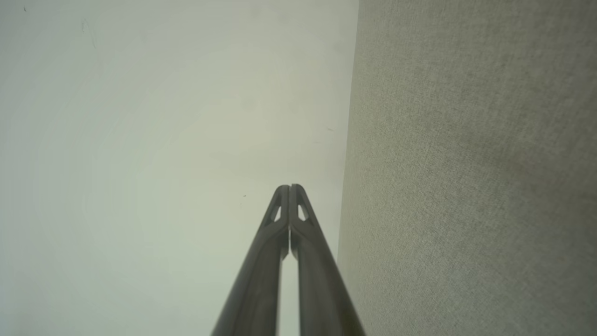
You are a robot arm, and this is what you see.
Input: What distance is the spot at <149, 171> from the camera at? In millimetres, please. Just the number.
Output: 426
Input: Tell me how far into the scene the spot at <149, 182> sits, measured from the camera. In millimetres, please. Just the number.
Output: 430
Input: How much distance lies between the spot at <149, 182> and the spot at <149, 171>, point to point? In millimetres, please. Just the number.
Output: 21
